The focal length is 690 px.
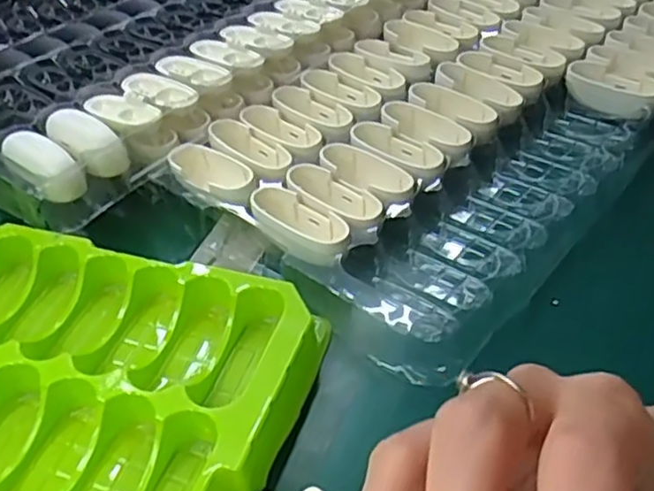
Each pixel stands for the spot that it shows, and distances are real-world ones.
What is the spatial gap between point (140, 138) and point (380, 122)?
160 millimetres

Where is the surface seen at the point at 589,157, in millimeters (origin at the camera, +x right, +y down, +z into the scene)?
(176, -59, 457)

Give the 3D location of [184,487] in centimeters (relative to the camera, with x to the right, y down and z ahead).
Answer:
(-6.3, 10.7, 31.0)

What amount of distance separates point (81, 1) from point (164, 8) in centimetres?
12.5

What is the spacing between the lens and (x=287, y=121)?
487 millimetres

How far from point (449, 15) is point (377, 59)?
3.87 inches

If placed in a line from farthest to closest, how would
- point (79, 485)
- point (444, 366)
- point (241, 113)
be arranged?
point (241, 113) > point (444, 366) > point (79, 485)

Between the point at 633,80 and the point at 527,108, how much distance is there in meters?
0.077

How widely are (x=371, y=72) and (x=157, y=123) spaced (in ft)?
0.568

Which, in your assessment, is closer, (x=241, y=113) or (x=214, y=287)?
(x=214, y=287)

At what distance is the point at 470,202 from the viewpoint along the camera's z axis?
0.439m

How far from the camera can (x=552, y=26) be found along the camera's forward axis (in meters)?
0.554

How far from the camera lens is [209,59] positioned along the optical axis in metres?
0.512

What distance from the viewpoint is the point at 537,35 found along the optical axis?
54.6cm

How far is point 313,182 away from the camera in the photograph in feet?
1.435

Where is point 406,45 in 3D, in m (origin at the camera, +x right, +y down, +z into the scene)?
(0.064, -0.160, 0.549)

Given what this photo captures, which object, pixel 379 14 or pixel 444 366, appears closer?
pixel 444 366

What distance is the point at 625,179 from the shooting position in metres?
0.443

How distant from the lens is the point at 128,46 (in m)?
0.546

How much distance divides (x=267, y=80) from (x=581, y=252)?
256mm

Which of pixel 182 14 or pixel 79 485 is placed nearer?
pixel 79 485

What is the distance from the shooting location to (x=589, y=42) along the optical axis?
1.762 feet

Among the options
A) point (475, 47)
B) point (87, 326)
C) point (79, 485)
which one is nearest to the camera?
point (79, 485)
